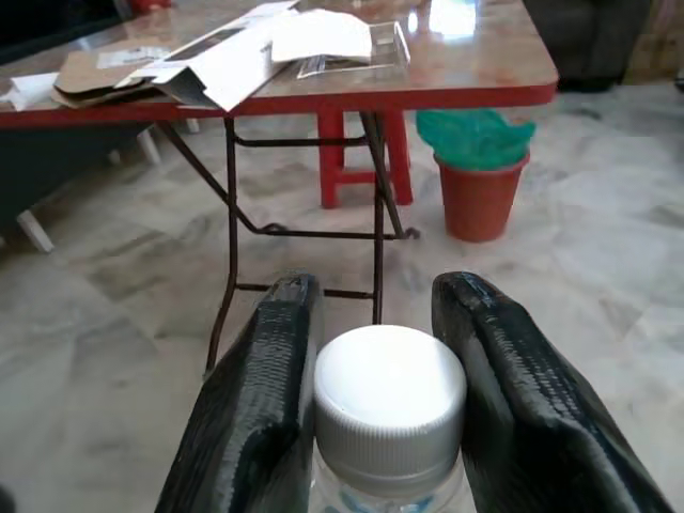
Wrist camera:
The surface at column 501, row 117 is it farther from camera than the white cap seen at column 389, row 399? (Y/N)

Y.

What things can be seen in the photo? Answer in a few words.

Bottle, table, papers, stool, bin, gripper fingers

Find which of the surface at column 450, row 407 and the surface at column 577, row 297 lies farther from the camera.

The surface at column 577, row 297.

How much farther from the camera is the surface at column 471, row 249 than the surface at column 328, row 53 (centimetres)?

90.6 cm.

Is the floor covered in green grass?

No, it's a hard, pale floor.

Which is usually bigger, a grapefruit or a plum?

A grapefruit

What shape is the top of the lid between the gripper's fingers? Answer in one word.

Round

